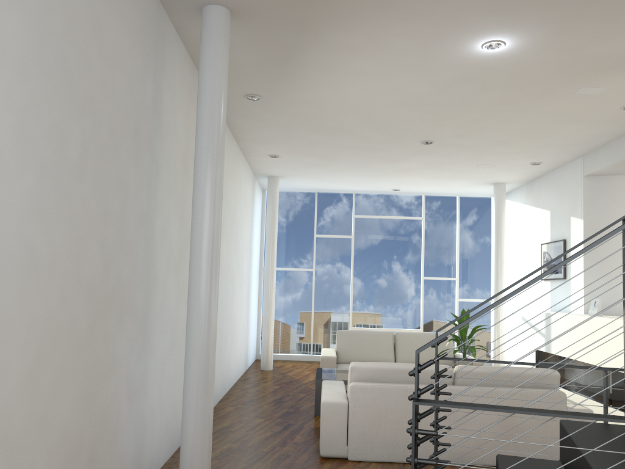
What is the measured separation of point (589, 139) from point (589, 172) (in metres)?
0.52

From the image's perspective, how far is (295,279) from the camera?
7.75 meters

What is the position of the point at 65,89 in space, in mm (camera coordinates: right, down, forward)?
(-790, -508, 1727)

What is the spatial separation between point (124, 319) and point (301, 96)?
229 centimetres

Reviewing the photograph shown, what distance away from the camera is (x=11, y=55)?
4.68ft

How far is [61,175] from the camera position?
1.72 meters

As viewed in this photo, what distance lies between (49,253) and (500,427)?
104 inches

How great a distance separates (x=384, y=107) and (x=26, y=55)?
3.02m

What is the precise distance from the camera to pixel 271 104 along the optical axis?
4156mm

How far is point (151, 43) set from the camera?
2.57m

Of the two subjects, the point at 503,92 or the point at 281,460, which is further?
the point at 503,92

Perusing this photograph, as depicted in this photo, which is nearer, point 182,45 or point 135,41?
point 135,41

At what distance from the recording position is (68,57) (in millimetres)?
1746

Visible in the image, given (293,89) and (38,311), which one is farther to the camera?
(293,89)

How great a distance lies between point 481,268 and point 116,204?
6433mm

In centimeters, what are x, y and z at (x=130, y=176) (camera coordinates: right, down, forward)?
(-79, -31, 235)

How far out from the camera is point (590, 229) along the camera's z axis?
5289mm

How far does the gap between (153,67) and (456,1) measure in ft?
4.91

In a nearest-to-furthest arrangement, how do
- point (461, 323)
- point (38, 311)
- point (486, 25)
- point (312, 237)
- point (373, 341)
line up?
point (461, 323), point (38, 311), point (486, 25), point (373, 341), point (312, 237)

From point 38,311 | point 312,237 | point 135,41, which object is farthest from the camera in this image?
point 312,237

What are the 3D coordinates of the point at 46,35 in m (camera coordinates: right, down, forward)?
(-0.79, -0.63, 1.60)

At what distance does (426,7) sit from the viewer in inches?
105

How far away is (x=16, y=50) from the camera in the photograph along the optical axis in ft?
4.75
